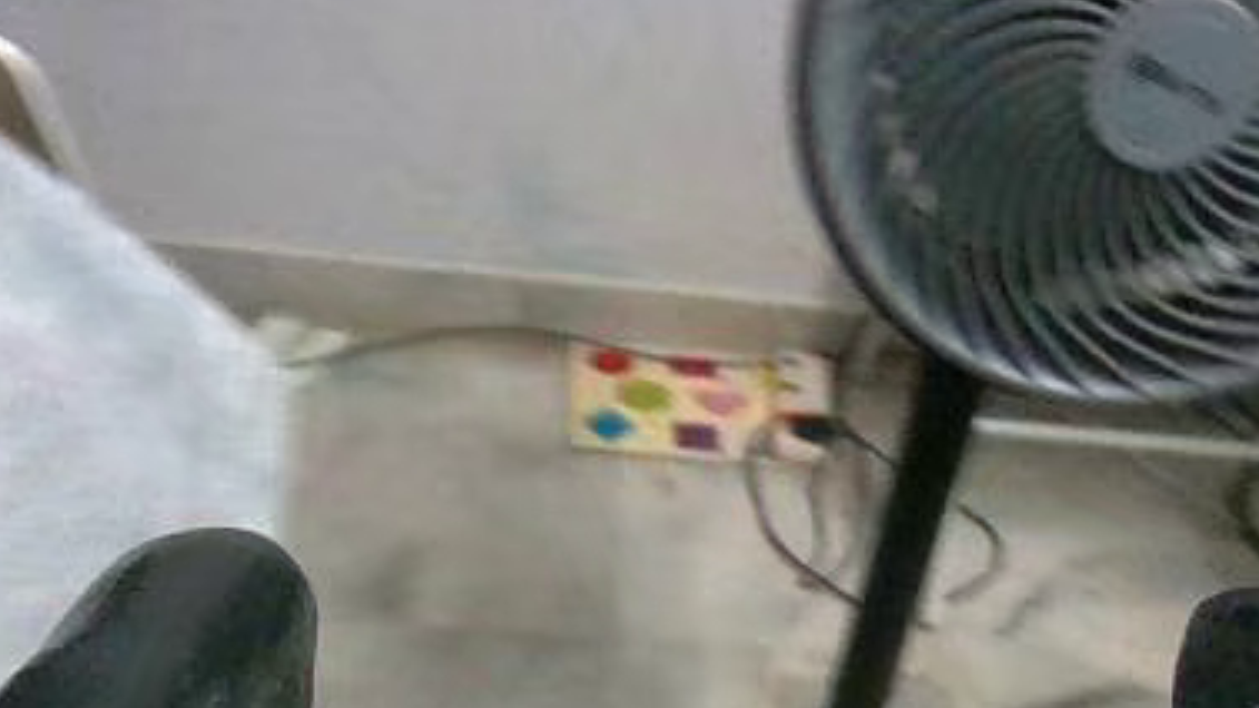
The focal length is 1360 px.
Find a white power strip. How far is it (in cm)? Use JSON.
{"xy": [699, 399], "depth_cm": 142.7}
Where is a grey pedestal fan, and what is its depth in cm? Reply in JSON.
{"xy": [1157, 61], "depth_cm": 46.3}
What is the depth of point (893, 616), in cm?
75.6
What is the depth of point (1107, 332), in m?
0.52
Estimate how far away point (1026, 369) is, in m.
0.53
